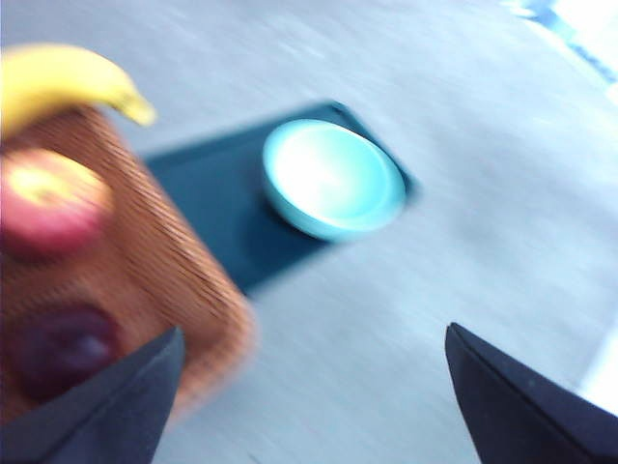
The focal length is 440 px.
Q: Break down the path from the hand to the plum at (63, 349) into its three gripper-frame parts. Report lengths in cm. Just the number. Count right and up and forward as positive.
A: (-13.7, -7.1, 9.5)
